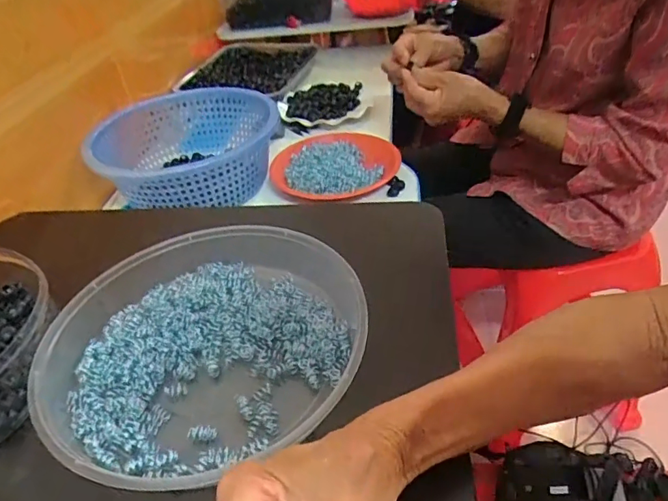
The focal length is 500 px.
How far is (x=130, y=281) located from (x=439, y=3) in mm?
1868

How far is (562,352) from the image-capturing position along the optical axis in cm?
31.0

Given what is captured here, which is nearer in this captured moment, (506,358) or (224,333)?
(506,358)

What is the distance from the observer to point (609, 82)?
2.147ft

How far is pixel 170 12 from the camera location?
1.386 meters

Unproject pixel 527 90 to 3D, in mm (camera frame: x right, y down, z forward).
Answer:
(272, -224, 704)

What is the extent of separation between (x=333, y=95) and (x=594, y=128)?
51.0 cm

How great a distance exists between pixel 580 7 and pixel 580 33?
0.034m

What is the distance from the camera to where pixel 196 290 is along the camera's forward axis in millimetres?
432

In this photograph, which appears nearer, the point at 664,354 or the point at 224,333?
the point at 664,354

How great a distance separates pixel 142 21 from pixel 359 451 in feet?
5.117

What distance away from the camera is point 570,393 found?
1.001ft

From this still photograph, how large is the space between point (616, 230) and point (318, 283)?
548 millimetres

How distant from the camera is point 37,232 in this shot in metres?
0.565

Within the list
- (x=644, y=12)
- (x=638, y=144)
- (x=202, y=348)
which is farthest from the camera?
(x=638, y=144)

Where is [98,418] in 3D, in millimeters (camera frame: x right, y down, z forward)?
(-160, 114, 341)

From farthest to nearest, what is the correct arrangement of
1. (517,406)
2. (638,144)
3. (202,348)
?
(638,144) > (202,348) > (517,406)

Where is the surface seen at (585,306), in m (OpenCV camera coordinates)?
(0.168, 0.038, 0.336)

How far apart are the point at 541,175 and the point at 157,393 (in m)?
0.643

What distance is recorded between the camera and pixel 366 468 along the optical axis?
227 millimetres

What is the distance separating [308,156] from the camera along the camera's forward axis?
0.785 metres

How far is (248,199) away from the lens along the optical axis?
75.0cm

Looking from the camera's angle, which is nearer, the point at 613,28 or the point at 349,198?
the point at 613,28
